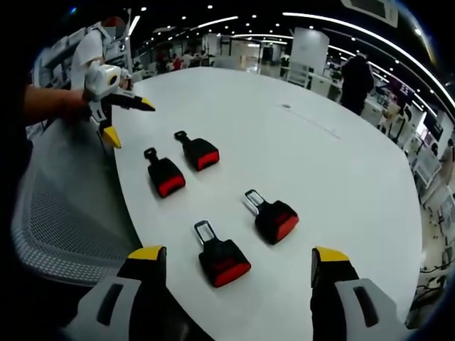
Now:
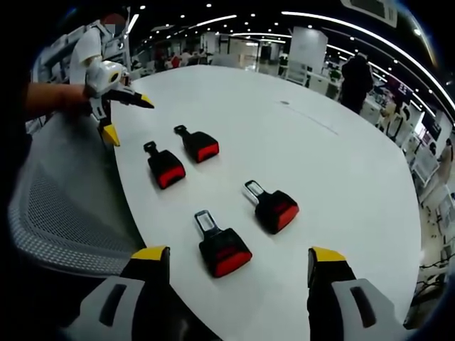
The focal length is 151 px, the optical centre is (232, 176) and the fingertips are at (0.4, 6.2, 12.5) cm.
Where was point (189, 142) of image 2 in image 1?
[189, 149]
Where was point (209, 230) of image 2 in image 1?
[209, 241]
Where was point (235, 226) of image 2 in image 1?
[234, 238]
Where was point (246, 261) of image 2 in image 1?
[245, 272]
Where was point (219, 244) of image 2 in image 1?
[218, 255]
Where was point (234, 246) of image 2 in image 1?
[233, 257]
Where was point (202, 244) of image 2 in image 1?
[202, 254]
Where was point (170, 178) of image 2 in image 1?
[170, 187]
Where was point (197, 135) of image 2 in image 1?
[198, 142]
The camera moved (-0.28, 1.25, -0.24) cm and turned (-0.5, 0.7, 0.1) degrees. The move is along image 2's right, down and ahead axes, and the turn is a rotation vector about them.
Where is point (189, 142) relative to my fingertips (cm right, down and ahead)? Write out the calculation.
In image 1: (189, 149)
Lens distortion: small
Without the rotation = (189, 149) rotated by (0.5, -0.7, -0.1) degrees = (187, 148)
Parallax in y = 148 − 142 = 6 px, too small to triangulate
Depth by eye ≈ 28.1 cm
Right of the camera ≈ -8.3 cm
Down from the camera ≈ -6.7 cm
Offset = (right, down, depth) − fingertips = (-8.3, -6.7, 28.1) − (0.4, 6.2, 12.5) = (-8.7, -12.9, 15.6) cm
Would closing now pinch that exact spot? no
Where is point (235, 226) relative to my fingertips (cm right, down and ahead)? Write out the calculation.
In image 1: (234, 238)
Lens distortion: small
Without the rotation = (234, 238) rotated by (0.5, -0.7, -0.1) degrees = (232, 236)
Parallax in y = 236 − 226 = 10 px
Pixels from centre = 236 − 176 = 60 px
Depth = (focal length × move down − pixels from centre × move ahead) ÷ parallax = (151 × 1.25 − 60 × (-0.24)) ÷ 10 = (188.75 − (-14.4)) ÷ 10 = 203.15 ÷ 10 = 20.3 cm
Right of the camera ≈ 0.5 cm
Down from the camera ≈ 7.1 cm
Offset = (right, down, depth) − fingertips = (0.5, 7.1, 20.3) − (0.4, 6.2, 12.5) = (0.1, 0.9, 7.8) cm
Would closing now pinch that exact spot? no
